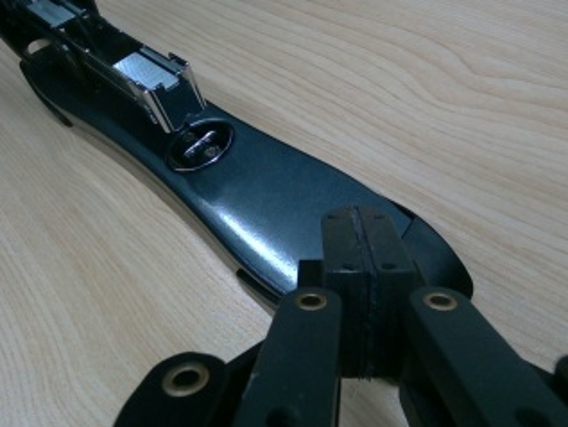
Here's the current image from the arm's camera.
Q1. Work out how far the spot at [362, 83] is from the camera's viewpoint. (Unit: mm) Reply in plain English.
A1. The spot at [362, 83] sits 184 millimetres from the camera.

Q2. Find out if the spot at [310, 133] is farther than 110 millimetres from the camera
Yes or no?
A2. Yes

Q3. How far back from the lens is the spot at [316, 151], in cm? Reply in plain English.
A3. Along the camera's viewing axis, the spot at [316, 151] is 16.4 centimetres out.

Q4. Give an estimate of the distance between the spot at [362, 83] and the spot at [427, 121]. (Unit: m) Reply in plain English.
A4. Taking depth into account, the spot at [362, 83] and the spot at [427, 121] are 0.039 metres apart.

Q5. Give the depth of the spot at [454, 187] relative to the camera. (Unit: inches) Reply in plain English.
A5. The spot at [454, 187] sits 5.5 inches from the camera.

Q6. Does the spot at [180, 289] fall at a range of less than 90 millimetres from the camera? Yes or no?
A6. No

